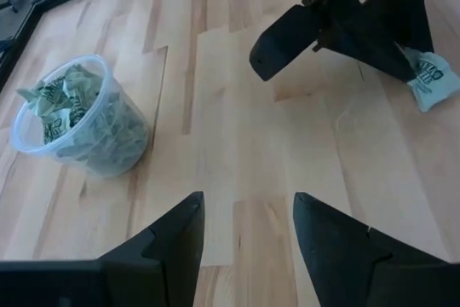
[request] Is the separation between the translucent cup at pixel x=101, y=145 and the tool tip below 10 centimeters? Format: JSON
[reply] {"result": false}
